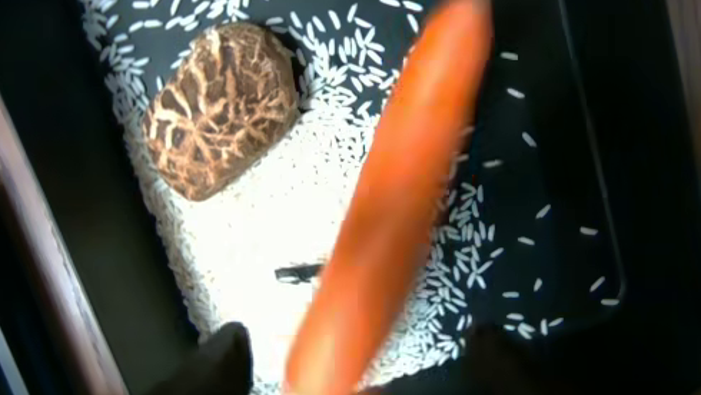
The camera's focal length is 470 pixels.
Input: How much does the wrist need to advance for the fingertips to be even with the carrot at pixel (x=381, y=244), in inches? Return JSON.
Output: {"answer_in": 2.2}
